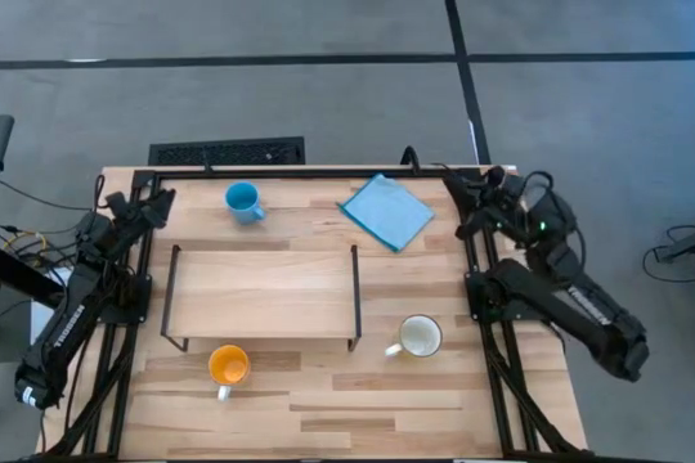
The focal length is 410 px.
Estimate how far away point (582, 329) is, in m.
0.819
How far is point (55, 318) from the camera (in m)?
0.814
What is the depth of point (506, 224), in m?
0.779
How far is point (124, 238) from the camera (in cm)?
88.8
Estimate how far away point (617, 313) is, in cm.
73.8
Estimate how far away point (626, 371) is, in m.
0.758
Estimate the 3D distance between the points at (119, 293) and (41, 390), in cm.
23.3
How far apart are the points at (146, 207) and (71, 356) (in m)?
0.356
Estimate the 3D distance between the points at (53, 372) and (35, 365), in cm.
4.1
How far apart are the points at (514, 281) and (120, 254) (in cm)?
85.9
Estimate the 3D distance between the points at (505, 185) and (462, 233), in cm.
11.1
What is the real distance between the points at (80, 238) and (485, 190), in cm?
79.8
